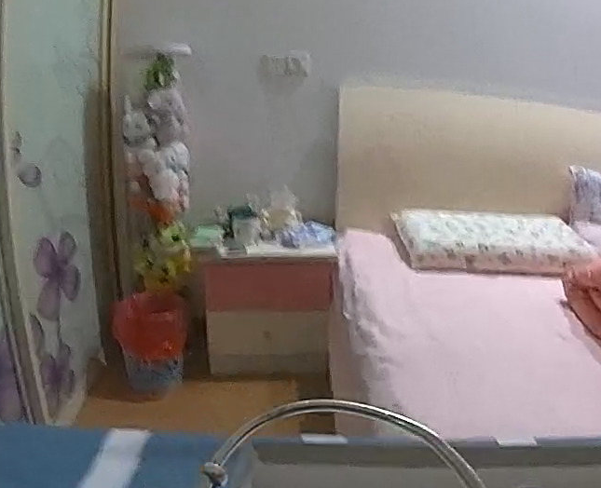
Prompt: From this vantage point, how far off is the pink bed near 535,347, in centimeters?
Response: 123.7 centimeters.

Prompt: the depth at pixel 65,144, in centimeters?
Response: 176.5 centimeters.

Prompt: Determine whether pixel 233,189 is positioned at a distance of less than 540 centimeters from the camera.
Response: Yes.

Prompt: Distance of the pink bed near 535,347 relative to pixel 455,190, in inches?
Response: 39.6 inches.

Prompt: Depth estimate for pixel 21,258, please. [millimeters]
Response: 1456 millimeters.

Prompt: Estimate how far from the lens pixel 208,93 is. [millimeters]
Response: 2141 millimeters.

